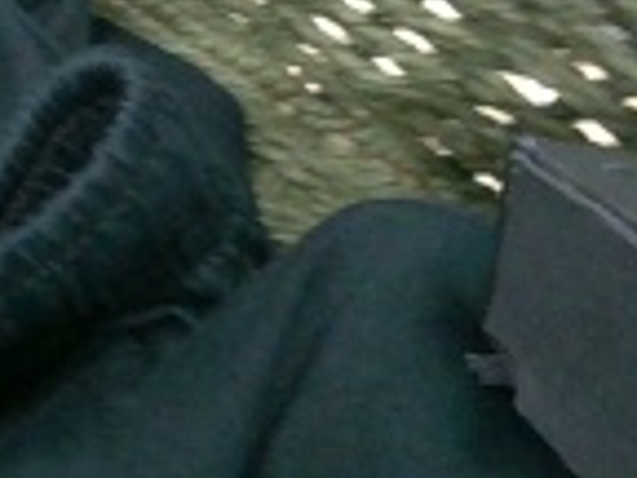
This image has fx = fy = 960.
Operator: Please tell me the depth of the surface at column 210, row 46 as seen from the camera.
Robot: approx. 196 millimeters
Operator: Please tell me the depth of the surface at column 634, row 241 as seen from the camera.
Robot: approx. 86 millimeters
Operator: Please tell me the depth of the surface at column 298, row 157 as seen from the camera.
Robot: approx. 198 millimeters
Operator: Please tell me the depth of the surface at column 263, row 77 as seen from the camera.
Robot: approx. 198 millimeters
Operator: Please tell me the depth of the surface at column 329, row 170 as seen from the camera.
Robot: approx. 199 millimeters
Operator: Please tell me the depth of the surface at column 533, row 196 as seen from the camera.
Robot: approx. 97 millimeters
